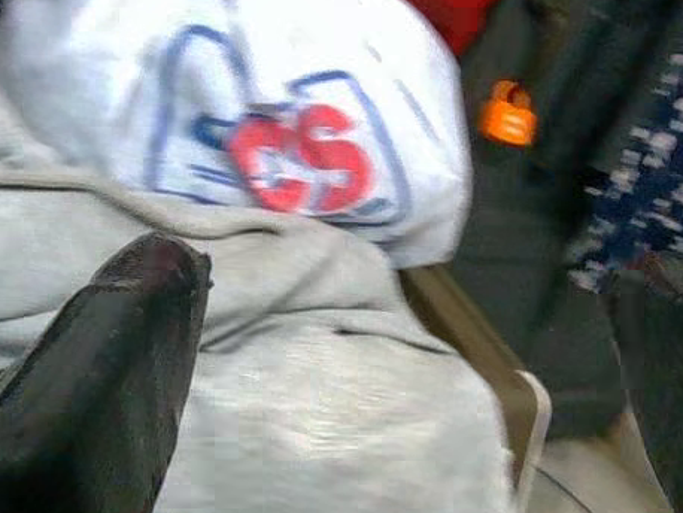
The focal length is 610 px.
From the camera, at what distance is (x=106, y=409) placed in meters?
0.064

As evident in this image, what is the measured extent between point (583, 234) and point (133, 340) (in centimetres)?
88.5

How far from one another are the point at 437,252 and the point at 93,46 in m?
0.252

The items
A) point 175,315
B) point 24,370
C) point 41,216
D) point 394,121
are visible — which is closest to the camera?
point 24,370

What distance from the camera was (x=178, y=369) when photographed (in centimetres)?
8.9

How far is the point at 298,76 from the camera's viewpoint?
32.8cm

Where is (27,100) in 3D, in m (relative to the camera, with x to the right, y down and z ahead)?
(-0.162, -0.081, 0.314)

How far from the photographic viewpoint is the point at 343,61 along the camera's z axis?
35.2 cm

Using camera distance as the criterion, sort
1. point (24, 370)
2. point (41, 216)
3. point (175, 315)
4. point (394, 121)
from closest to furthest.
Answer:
point (24, 370), point (175, 315), point (41, 216), point (394, 121)

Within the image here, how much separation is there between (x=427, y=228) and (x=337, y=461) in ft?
0.618

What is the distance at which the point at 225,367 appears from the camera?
0.847ft

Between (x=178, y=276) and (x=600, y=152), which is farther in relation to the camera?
(x=600, y=152)

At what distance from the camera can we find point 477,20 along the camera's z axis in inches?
17.88

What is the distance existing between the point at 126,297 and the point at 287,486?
202 millimetres

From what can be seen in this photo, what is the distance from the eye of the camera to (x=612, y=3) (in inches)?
31.59

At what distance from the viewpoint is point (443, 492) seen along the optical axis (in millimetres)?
285

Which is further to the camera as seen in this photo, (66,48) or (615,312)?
(66,48)

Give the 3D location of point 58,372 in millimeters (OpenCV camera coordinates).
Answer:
(-28, 12, 62)

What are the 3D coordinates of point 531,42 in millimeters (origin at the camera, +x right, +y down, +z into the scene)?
(252, -283, 781)

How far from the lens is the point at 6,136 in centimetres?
27.8

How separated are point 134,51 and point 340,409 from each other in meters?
0.208

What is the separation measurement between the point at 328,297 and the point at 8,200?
0.484 ft

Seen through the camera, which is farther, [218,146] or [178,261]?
[218,146]
